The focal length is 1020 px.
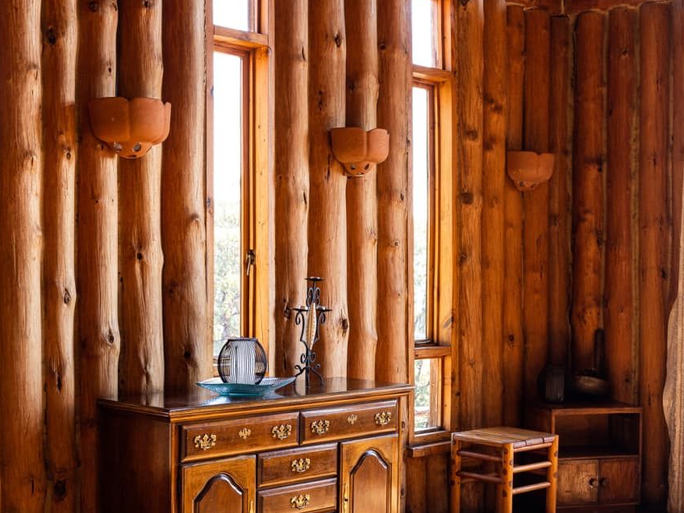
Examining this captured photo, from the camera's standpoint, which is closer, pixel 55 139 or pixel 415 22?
pixel 55 139

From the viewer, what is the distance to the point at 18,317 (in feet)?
14.5

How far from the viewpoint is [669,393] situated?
632 centimetres

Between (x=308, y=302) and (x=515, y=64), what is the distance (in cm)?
238

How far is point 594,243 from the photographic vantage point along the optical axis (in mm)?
6733

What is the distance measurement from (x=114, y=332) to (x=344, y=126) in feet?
5.88

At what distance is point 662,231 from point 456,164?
56.2 inches

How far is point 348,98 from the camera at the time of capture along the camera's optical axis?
5.75 metres

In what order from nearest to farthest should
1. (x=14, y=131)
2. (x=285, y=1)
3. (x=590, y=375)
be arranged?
(x=14, y=131), (x=285, y=1), (x=590, y=375)

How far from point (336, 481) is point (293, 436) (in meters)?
0.36

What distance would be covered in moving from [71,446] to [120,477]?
27 cm

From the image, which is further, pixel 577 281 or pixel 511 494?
pixel 577 281

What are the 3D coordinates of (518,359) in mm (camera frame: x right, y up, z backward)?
(1154, -673, -6610)

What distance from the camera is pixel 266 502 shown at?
14.8 feet

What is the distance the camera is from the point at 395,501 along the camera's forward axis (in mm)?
5113

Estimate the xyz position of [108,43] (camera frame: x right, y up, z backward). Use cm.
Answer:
(-105, 96, -471)

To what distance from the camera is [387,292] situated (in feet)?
19.3

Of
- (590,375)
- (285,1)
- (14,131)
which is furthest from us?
(590,375)

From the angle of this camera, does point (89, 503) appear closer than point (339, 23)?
Yes

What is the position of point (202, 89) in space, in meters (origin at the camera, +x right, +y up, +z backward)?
(-0.68, 0.81, -5.04)

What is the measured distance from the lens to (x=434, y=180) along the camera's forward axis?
6372 mm

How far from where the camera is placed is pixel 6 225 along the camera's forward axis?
4402mm

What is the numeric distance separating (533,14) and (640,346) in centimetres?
230
